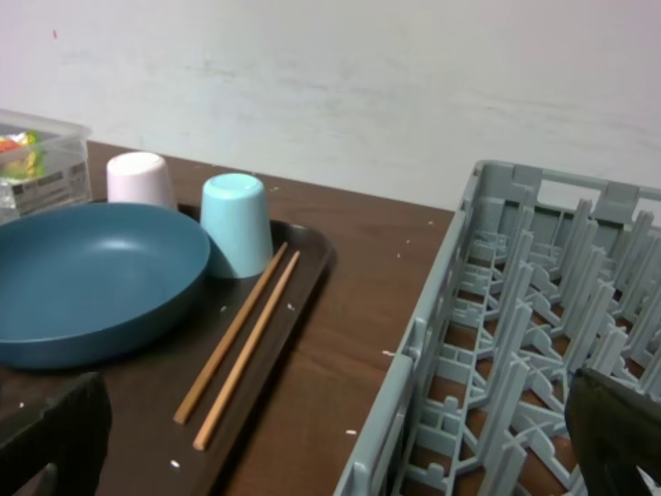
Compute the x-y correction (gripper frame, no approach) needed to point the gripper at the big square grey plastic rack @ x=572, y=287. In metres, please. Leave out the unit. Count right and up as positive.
[0.21, -0.13]

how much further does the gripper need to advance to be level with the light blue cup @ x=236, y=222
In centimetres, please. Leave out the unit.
31

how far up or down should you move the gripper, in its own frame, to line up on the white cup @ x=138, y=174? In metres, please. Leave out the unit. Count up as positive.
-0.05

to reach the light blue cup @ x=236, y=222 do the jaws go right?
no

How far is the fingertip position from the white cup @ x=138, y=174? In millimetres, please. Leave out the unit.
411

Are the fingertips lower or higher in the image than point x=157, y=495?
higher

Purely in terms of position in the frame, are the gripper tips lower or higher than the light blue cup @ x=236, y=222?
lower

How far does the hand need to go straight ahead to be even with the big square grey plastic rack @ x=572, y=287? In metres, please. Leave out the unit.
0.28

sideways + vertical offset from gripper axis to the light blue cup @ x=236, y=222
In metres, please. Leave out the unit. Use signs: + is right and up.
[-0.10, -0.08]

